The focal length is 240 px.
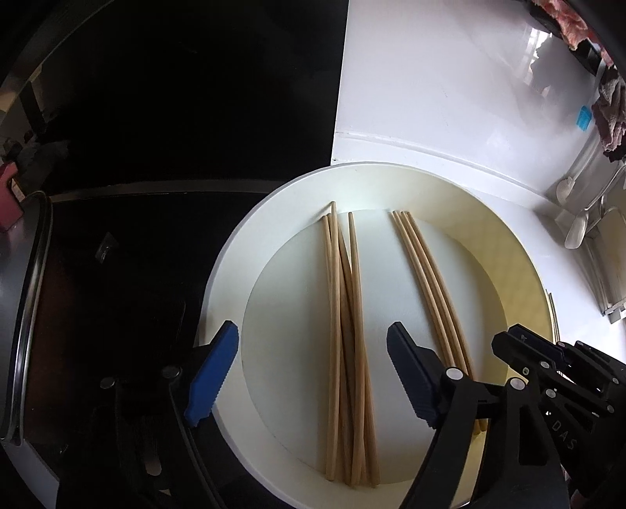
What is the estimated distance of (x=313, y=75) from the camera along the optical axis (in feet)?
0.551

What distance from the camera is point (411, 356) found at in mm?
84

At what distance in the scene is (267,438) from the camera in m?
0.130

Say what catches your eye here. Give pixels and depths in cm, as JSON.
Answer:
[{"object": "dark cooktop", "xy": [137, 255], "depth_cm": 23.4}, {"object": "cream round plate", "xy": [235, 274], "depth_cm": 16.6}]

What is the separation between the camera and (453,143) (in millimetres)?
285

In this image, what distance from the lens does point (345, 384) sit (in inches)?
6.25

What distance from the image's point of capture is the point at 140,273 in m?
0.212

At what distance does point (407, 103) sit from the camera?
0.248 m

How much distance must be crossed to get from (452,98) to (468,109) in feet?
0.099

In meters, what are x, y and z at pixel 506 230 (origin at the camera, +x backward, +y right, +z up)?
(-0.183, 0.195, 0.031)

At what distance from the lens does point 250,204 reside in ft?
0.917

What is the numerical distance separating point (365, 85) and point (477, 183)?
0.246 meters

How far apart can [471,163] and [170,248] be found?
44.6 cm

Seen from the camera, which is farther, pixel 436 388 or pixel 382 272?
pixel 382 272

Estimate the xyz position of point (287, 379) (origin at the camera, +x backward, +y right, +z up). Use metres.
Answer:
(-0.164, -0.019, -0.088)

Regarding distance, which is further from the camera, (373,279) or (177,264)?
(177,264)

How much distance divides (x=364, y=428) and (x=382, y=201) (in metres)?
0.211

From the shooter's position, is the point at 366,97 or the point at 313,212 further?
the point at 366,97
